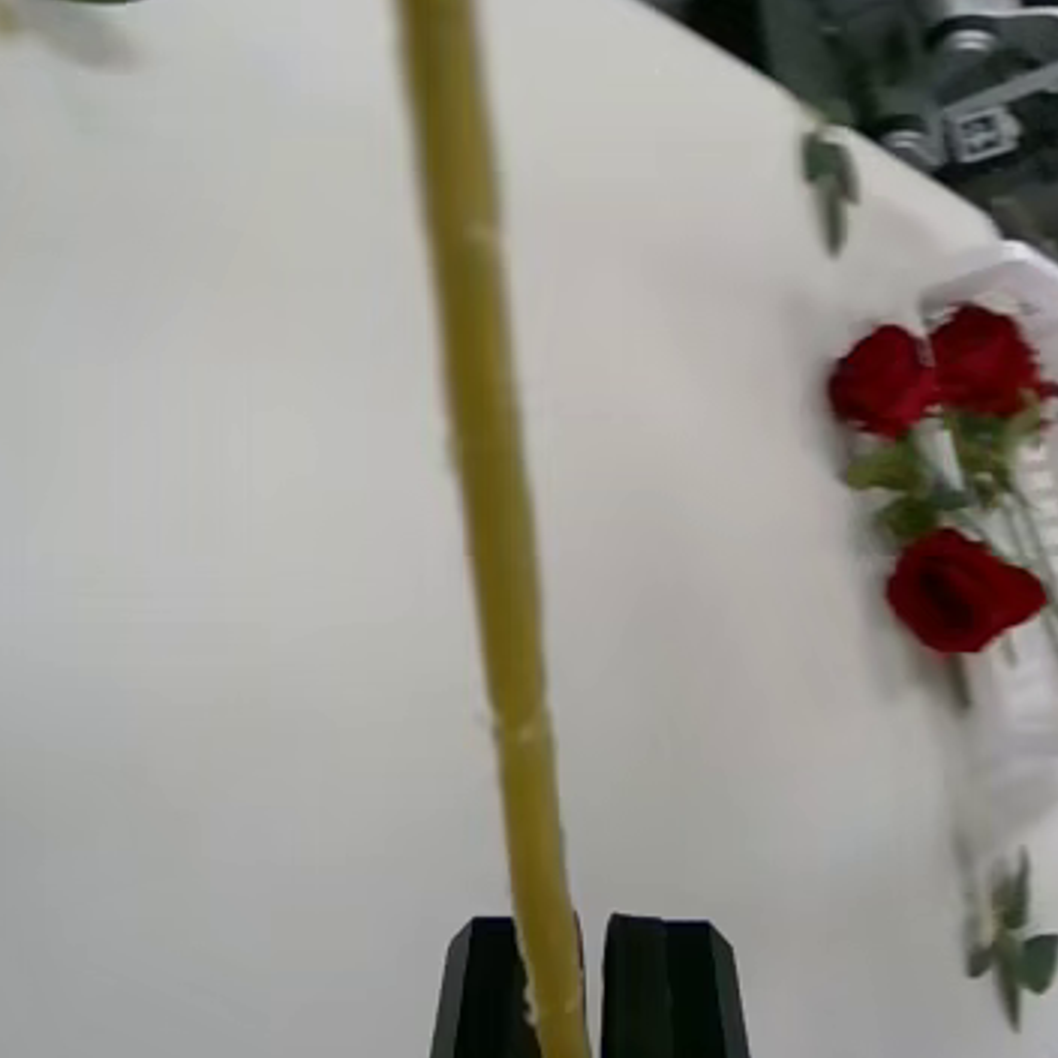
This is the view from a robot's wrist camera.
* **grip width for the bloom at x=951, y=593:** 8.0 centimetres.
